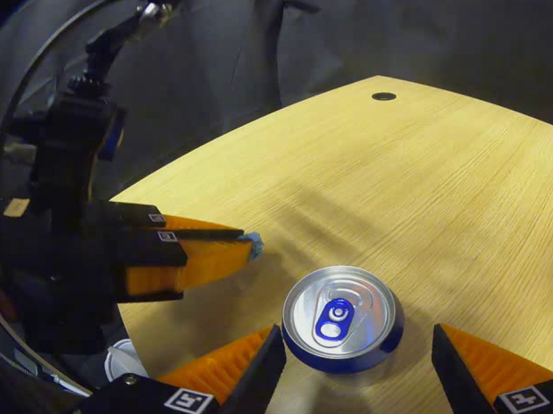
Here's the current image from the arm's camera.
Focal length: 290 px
Operator: In this picture, how far from the camera is the spot at (166,381)? Tell me briefly.
Robot: Roughly 96 millimetres.
Operator: Quick sanity check: the spot at (411,244) more than 100 millimetres out from the camera?
Robot: yes
Operator: Depth reading at the spot at (146,154)? Tell me briefly.
Robot: 869 millimetres.
